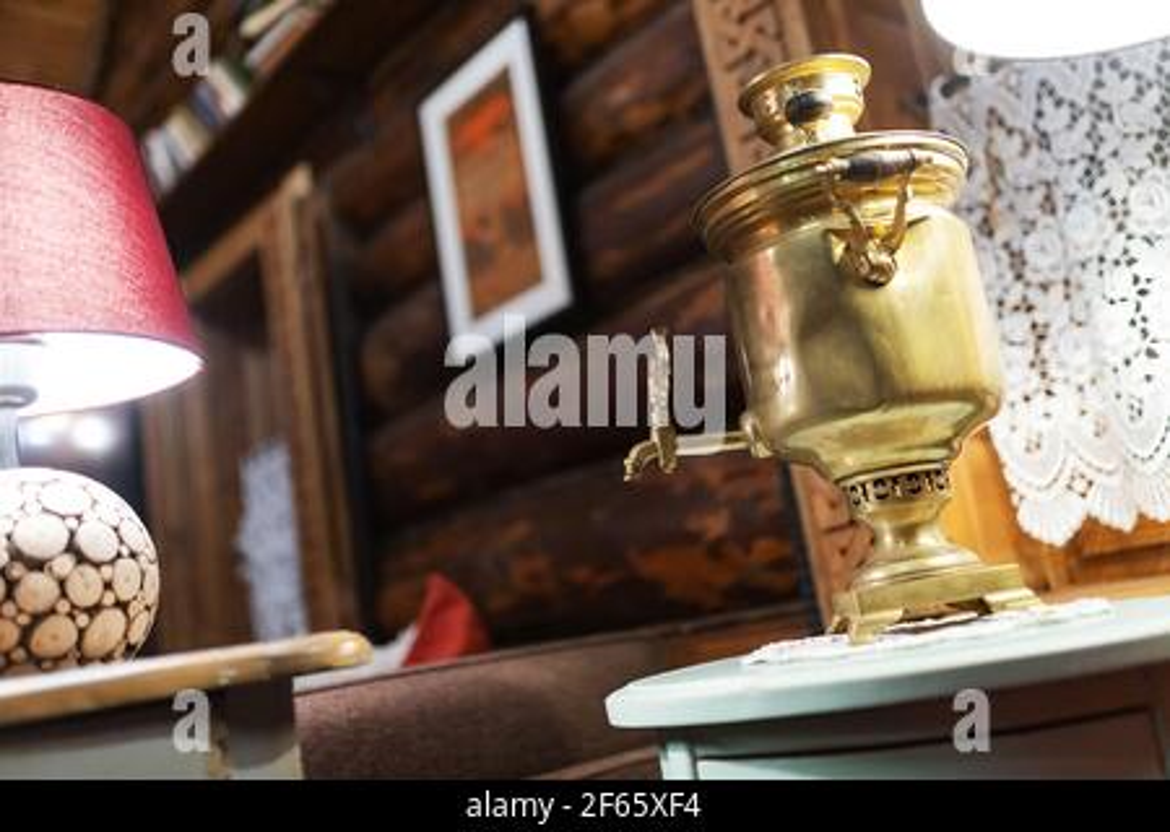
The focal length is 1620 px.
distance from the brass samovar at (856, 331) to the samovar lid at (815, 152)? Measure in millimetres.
~149 millimetres
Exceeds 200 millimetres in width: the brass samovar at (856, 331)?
yes
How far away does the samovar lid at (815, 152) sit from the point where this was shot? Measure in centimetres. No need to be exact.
~129 centimetres
